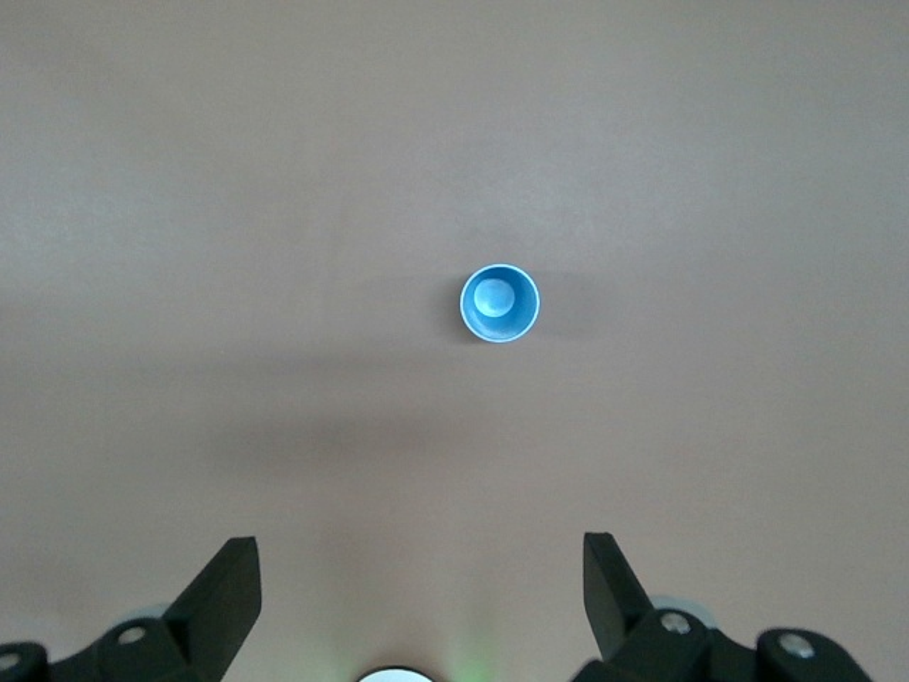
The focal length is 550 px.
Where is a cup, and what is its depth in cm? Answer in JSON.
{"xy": [497, 304], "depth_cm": 65.3}
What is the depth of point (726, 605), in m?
0.71
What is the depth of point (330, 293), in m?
0.66
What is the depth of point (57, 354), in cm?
67.9
